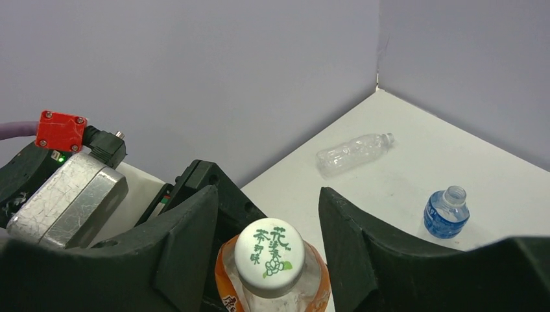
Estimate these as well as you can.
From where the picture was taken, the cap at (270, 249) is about 11.4 centimeters away.
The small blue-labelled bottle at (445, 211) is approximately 6.9 centimeters in width.
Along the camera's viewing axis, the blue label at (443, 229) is 46.9 centimeters out.
